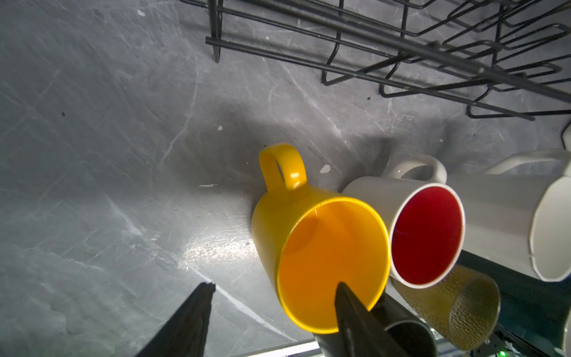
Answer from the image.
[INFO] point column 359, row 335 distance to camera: 7cm.
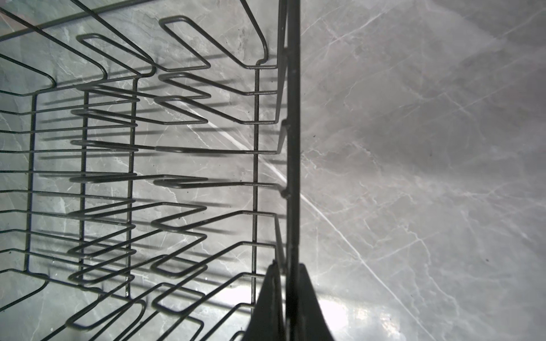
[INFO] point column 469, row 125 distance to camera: 15cm.
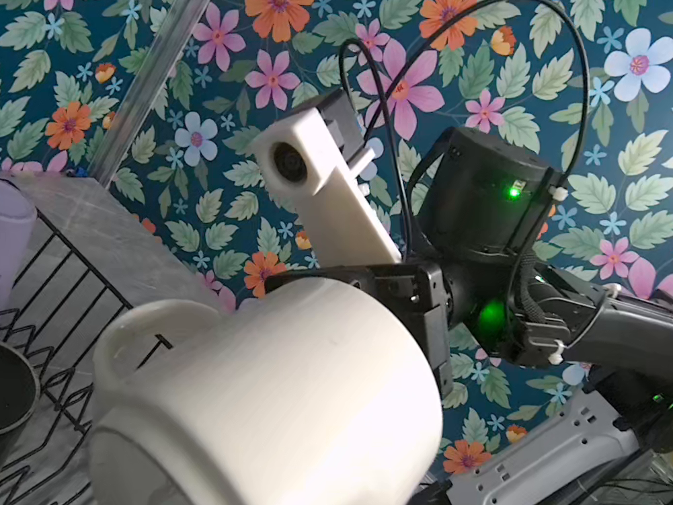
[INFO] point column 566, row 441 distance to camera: 44cm.
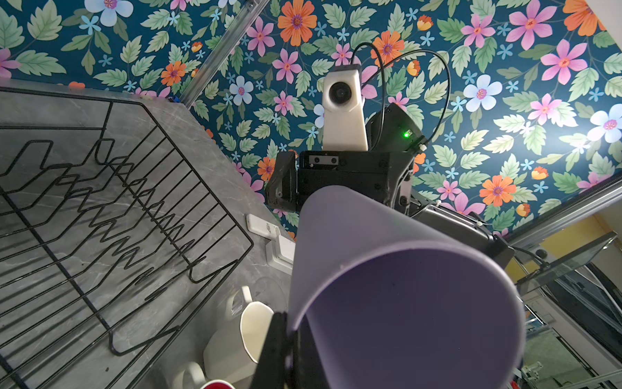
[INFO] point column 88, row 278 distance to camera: 29cm.
